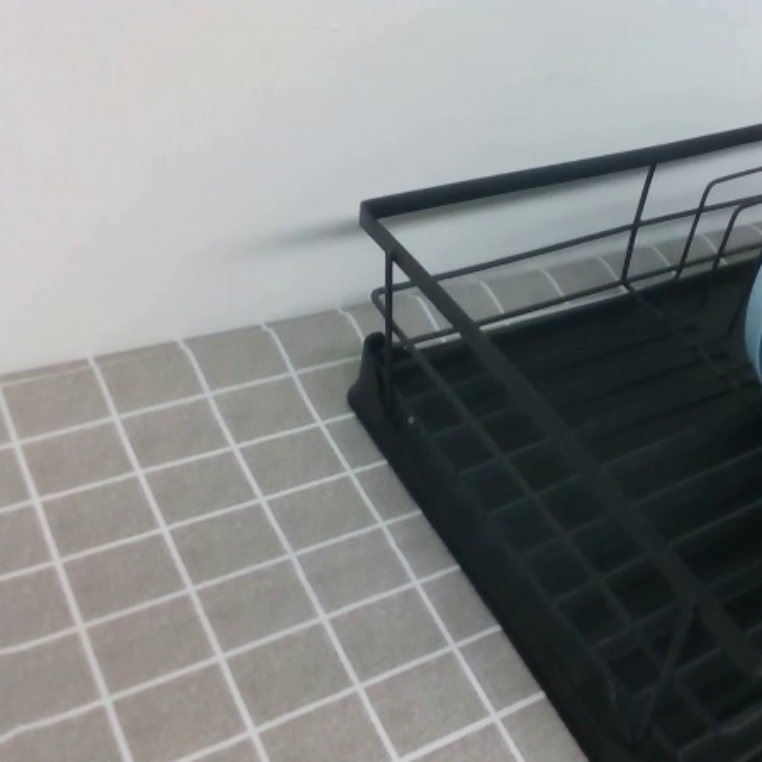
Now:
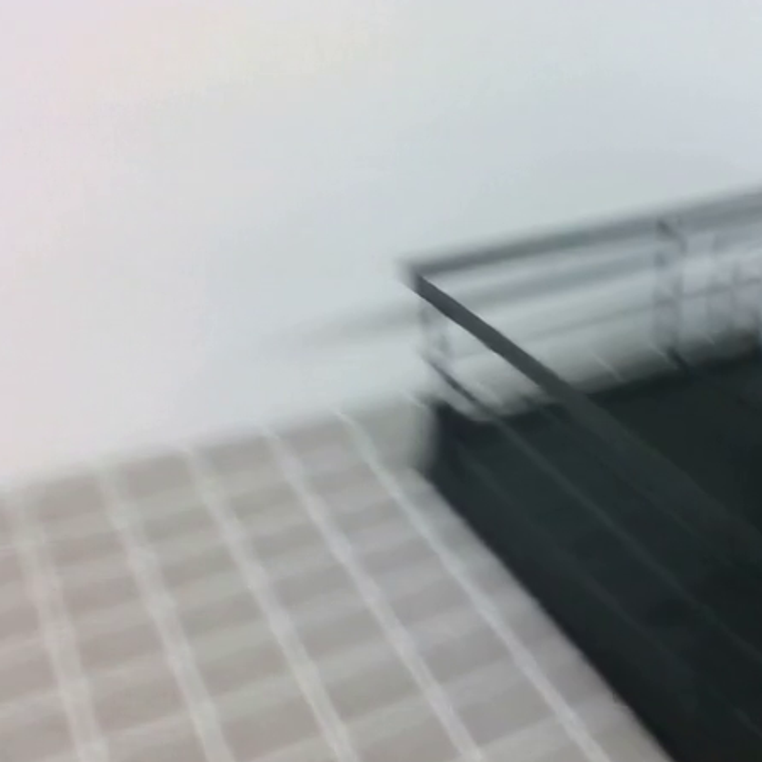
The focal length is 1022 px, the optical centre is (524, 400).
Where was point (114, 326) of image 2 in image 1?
out of view
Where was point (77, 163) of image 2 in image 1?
out of view
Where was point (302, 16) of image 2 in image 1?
out of view
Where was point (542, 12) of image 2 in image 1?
out of view
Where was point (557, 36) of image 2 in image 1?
out of view
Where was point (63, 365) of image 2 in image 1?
out of view
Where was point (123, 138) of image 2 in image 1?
out of view
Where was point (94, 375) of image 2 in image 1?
out of view
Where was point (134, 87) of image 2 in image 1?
out of view
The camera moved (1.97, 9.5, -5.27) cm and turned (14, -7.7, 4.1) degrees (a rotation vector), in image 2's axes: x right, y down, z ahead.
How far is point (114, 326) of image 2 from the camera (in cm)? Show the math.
In image 1: out of view, so can't triangulate
Estimated depth ≈ 55.6 cm
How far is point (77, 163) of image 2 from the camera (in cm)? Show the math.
In image 1: out of view, so can't triangulate
Estimated depth ≈ 50.8 cm
